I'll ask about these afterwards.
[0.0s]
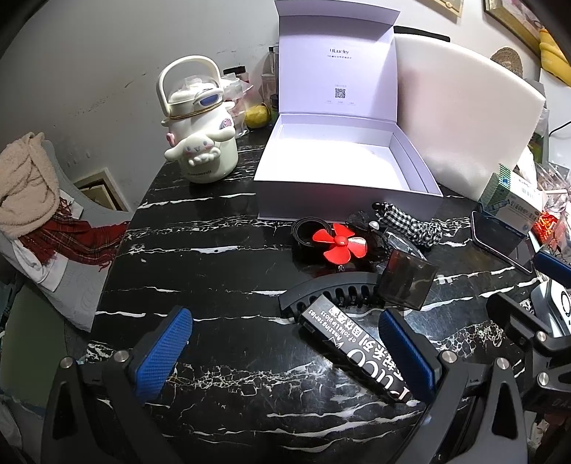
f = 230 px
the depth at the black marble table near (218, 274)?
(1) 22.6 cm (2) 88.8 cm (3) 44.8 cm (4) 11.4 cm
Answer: (1)
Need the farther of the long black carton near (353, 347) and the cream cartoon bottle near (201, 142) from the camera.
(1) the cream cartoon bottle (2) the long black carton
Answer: (1)
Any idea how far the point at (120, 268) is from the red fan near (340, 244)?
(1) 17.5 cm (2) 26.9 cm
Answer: (2)
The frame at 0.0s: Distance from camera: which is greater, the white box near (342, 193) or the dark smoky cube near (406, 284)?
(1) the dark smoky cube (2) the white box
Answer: (2)
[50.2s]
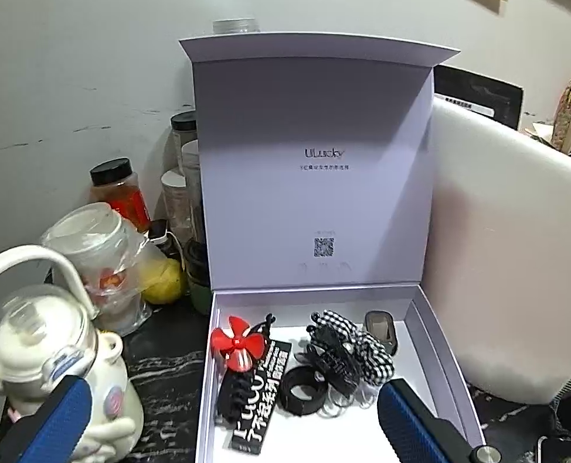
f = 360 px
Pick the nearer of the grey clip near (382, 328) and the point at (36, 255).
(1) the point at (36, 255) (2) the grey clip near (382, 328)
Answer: (1)
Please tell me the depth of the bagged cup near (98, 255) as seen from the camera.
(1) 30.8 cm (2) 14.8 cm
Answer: (1)
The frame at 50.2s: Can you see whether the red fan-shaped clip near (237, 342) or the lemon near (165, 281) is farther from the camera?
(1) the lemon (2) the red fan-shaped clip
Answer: (1)
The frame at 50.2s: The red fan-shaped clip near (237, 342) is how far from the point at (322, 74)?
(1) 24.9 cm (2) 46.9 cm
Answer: (1)
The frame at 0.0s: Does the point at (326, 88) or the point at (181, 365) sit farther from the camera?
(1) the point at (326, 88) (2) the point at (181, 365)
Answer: (1)
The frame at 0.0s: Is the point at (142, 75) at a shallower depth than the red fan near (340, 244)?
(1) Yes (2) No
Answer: (2)
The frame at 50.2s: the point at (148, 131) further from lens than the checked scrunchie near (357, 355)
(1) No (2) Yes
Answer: (2)
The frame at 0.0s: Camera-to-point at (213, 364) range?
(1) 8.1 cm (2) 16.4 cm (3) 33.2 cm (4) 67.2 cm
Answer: (2)
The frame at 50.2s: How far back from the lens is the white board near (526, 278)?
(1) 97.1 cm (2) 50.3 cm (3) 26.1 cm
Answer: (3)
